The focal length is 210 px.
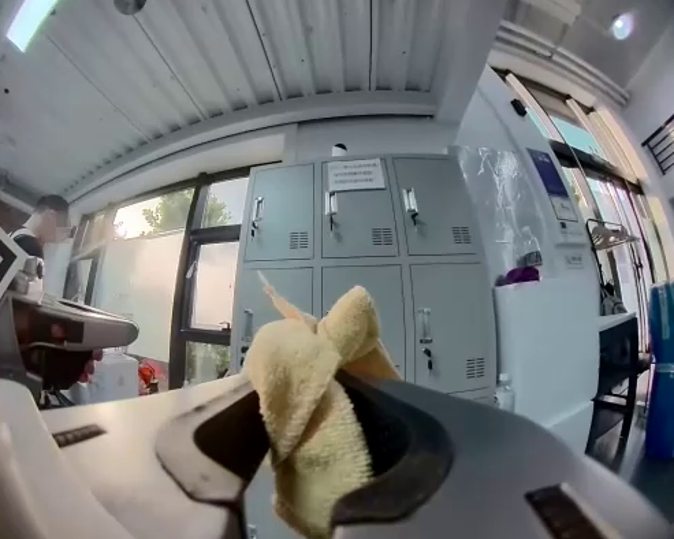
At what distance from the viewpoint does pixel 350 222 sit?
0.72m

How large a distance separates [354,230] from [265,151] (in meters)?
1.40

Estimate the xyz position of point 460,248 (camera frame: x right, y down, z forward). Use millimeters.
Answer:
(432, -72, 680)

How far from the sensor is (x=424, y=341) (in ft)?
2.00

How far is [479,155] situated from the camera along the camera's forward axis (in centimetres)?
82.7

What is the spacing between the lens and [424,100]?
133.7 centimetres

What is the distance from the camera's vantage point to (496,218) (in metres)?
0.73

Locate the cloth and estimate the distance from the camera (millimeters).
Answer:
(308,417), 72 millimeters

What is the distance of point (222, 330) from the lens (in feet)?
4.41

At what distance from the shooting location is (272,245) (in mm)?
715

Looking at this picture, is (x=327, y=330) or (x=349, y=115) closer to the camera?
(x=327, y=330)

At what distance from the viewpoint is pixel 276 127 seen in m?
1.44

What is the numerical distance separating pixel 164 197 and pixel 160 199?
6.9 cm

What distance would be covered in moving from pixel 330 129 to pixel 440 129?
88.3 cm

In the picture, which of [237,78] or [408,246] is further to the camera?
[237,78]

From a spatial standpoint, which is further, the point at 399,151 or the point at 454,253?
the point at 399,151

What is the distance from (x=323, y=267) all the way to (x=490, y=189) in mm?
787

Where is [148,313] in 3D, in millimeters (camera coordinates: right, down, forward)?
(-1685, 419, 1397)
